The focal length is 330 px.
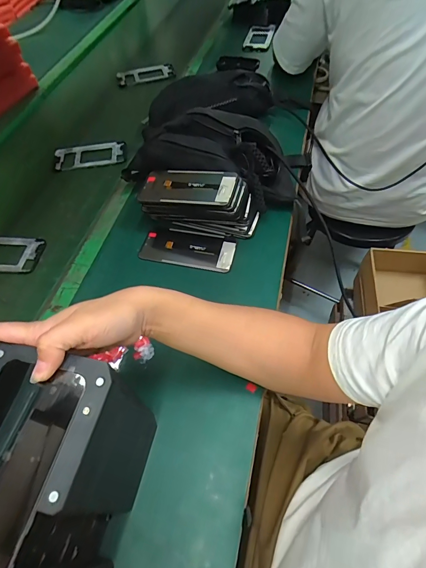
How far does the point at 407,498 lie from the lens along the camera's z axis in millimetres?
217

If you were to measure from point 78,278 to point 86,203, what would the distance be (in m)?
0.197

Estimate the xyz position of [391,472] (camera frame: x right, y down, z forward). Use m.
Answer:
(0.130, 0.137, 0.242)

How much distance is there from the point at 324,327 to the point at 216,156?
33.1 centimetres

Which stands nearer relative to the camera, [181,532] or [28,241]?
[181,532]

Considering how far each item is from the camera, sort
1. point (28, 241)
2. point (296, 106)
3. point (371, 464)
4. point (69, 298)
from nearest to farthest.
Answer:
point (371, 464), point (69, 298), point (28, 241), point (296, 106)

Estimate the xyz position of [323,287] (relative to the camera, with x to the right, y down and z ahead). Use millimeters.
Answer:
(473, 17, 1419)

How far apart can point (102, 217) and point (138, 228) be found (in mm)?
73

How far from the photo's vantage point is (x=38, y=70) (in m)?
1.031

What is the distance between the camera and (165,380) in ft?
1.447

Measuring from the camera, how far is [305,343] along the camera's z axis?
0.387 metres

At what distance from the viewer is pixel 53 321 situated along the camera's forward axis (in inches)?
11.02

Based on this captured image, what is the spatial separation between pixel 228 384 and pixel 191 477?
113 mm

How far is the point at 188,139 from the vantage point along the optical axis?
0.561 metres

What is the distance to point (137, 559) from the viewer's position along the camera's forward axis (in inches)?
13.39

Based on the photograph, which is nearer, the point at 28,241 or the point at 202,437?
the point at 202,437

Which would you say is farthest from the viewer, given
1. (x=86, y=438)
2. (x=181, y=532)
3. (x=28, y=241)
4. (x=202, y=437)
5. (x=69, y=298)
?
(x=28, y=241)

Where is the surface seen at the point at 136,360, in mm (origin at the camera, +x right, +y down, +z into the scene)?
(-103, 103, 448)

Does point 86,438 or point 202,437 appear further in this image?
point 202,437

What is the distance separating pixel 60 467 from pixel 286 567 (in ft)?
0.903

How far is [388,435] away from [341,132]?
71.1cm

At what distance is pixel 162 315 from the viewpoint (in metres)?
0.327

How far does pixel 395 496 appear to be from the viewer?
227 millimetres
